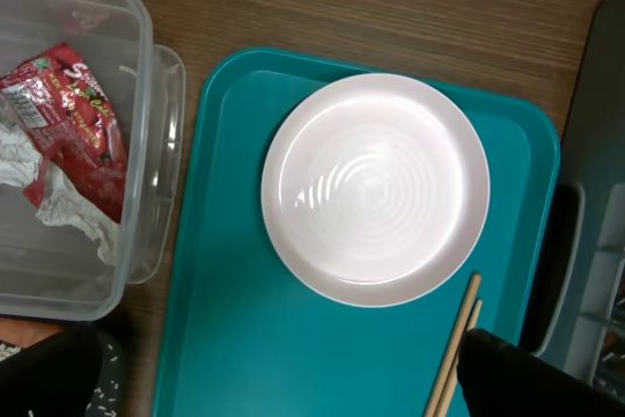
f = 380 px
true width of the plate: 19 cm
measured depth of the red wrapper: 27 cm
